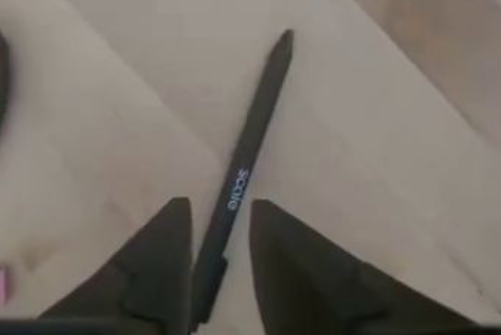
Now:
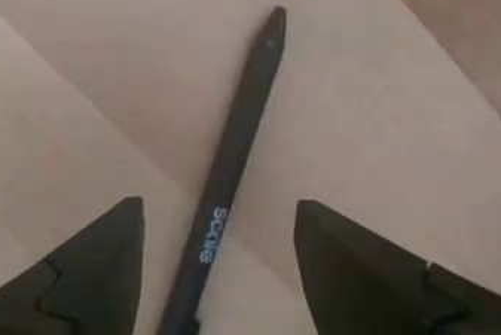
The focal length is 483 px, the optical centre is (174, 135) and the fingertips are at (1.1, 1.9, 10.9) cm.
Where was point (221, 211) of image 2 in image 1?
[245, 171]
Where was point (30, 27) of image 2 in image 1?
[118, 43]
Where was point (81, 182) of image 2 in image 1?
[145, 148]
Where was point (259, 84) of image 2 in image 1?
[273, 82]
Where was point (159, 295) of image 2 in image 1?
[198, 234]
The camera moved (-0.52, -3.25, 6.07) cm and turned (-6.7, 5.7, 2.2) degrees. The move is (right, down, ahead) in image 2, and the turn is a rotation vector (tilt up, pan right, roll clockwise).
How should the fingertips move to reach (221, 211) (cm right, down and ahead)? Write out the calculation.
Same point in image 1: (245, 171)
Lens distortion: small
Corrected for the turn = (245, 171) rotated by (6.7, -5.7, -2.2) degrees = (197, 113)
Shift in y = 113 - 211 = -98 px
Pixels from centre = 113 - 135 = -22 px
Depth = (focal length × move down - pixels from centre × move ahead) / shift = (483 × (-3.25) - (-22) × 6.07) / (-98) = (-1569.75 - (-133.54)) / (-98) = -1436.21 / (-98) = 14.7 cm
Right of the camera = (x - centre x) × depth / focal length = (221 - 174) × 14.7 / 483 = 1.4 cm
Down from the camera = (y - centre y) × depth / focal length = (211 - 135) × 14.7 / 483 = 2.3 cm
Offset = (right, down, depth) - fingertips = (1.4, 2.3, 14.7) - (1.1, 1.9, 10.9) = (0.3, 0.4, 3.8) cm
Between the fingers? no
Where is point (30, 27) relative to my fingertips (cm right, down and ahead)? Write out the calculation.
Same point in image 1: (118, 43)
Lens distortion: small
Corrected for the turn = (118, 43) rotated by (6.7, -5.7, -2.2) degrees = (61, -16)
Shift in y = -16 - 27 = -43 px
Pixels from centre = -16 - 135 = -151 px
Depth = (focal length × move down - pixels from centre × move ahead) / shift = (483 × (-3.25) - (-151) × 6.07) / (-43) = (-1569.75 - (-916.57)) / (-43) = -653.18 / (-43) = 15.2 cm
Right of the camera = (x - centre x) × depth / focal length = (30 - 174) × 15.2 / 483 = -4.5 cm
Down from the camera = (y - centre y) × depth / focal length = (27 - 135) × 15.2 / 483 = -3.4 cm
Offset = (right, down, depth) - fingertips = (-4.5, -3.4, 15.2) - (1.1, 1.9, 10.9) = (-5.6, -5.3, 4.3) cm
Between the fingers? no
